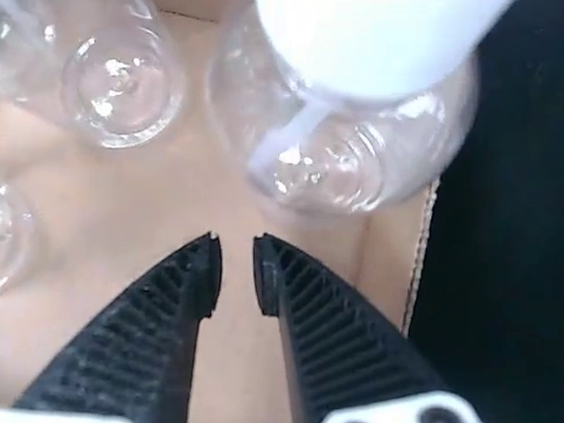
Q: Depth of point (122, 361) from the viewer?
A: 3.7 in
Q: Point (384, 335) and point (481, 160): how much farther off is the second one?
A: 2.8 in
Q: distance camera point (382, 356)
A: 3.8 in
